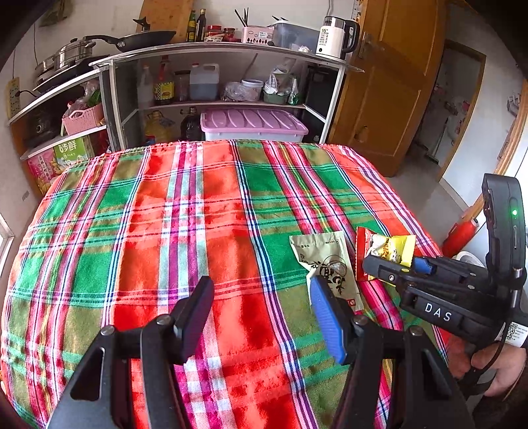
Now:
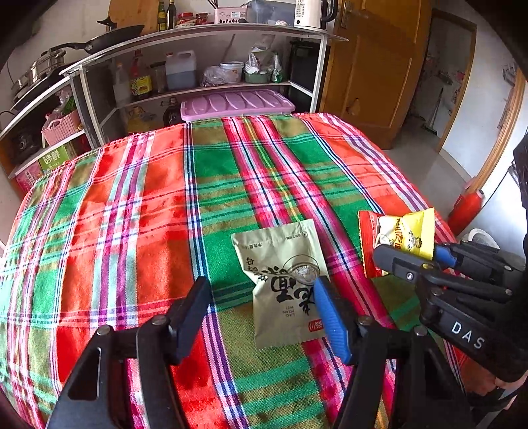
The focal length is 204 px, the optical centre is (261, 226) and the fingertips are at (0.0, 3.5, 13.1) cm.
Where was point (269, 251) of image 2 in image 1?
[314, 250]
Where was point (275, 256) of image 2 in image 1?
[318, 254]
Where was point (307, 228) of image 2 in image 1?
[338, 237]
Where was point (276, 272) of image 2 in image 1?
[321, 264]
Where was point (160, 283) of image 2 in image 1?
[231, 268]
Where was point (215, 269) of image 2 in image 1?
[274, 260]
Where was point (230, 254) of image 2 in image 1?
[285, 250]
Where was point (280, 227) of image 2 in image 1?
[320, 234]
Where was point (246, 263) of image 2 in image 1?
[300, 257]
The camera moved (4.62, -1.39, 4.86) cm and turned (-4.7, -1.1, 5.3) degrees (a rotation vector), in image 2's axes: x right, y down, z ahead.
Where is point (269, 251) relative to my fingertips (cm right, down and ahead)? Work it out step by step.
In image 1: (314, 250)
Lens distortion: small
Without the rotation = (314, 250) rotated by (4.7, 1.1, -5.3) degrees = (319, 228)
Shift in x = 319 - 269 = 50 px
Pixels from centre = 319 - 261 = 58 px
Depth = (focal length * move right - pixels from centre * move ahead) / shift = (204 * 4.62 - 58 * 4.86) / 50 = (942.48 - 281.88) / 50 = 660.6 / 50 = 13.2 cm
Right of the camera = (x - centre x) * depth / focal length = (269 - 261) * 13.2 / 204 = 0.5 cm
Down from the camera = (y - centre y) * depth / focal length = (251 - 226) * 13.2 / 204 = 1.6 cm
From the fingertips = (right, down, depth) - fingertips = (0.5, 1.6, 13.2) - (0.0, 3.5, 13.1) = (0.5, -1.9, 0.1) cm
Between the fingers? maybe
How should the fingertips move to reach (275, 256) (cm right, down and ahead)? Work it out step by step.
In image 1: (318, 254)
Lens distortion: small
Without the rotation = (318, 254) rotated by (4.7, 1.1, -5.3) degrees = (323, 232)
Shift in x = 323 - 275 = 48 px
Pixels from centre = 323 - 261 = 62 px
Depth = (focal length * move right - pixels from centre * move ahead) / shift = (204 * 4.62 - 62 * 4.86) / 48 = (942.48 - 301.32) / 48 = 641.16 / 48 = 13.4 cm
Right of the camera = (x - centre x) * depth / focal length = (275 - 261) * 13.4 / 204 = 0.9 cm
Down from the camera = (y - centre y) * depth / focal length = (256 - 226) * 13.4 / 204 = 2.0 cm
From the fingertips = (right, down, depth) - fingertips = (0.9, 2.0, 13.4) - (0.0, 3.5, 13.1) = (0.9, -1.5, 0.3) cm
Between the fingers? maybe
